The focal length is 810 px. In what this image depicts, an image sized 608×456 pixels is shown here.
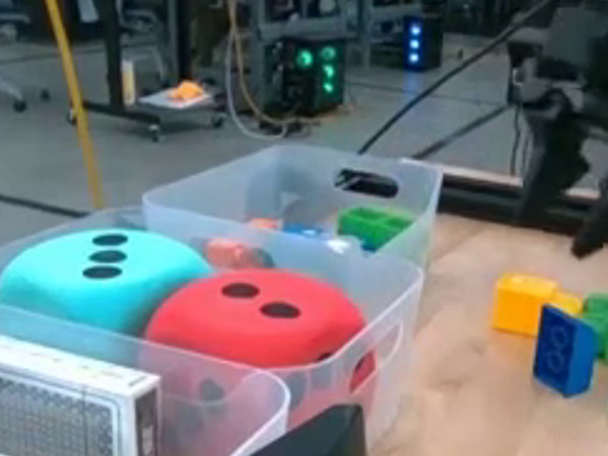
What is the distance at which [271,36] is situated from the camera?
377.4 cm

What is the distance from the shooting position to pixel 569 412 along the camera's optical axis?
455mm

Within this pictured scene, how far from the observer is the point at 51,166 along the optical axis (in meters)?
3.335

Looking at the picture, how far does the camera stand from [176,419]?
1.179ft

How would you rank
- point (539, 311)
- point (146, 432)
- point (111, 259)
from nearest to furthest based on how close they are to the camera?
point (146, 432) < point (111, 259) < point (539, 311)

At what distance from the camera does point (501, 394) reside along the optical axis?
475 millimetres

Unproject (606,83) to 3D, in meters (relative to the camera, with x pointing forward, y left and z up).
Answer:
(0.459, -0.177, 0.086)

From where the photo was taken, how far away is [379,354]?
1.305 feet

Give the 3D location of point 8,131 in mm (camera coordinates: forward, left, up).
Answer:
(3775, 1193, 391)

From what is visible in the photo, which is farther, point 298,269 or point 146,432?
point 298,269

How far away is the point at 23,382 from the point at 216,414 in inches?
3.05

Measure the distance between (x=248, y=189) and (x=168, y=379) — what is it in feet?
0.943

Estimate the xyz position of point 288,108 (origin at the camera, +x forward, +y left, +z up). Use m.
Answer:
(3.881, 0.048, 0.541)

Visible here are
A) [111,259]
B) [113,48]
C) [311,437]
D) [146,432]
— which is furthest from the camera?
[113,48]

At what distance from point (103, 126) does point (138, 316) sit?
3572 mm

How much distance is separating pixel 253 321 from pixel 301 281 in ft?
0.161

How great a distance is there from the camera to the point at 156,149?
354.6cm

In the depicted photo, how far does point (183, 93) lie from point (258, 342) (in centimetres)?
352.7

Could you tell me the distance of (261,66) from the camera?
383.1 centimetres

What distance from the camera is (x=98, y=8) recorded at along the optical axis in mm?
3759

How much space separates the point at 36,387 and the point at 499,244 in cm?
46.6

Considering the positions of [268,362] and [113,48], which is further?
[113,48]

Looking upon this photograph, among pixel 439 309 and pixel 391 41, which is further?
pixel 391 41
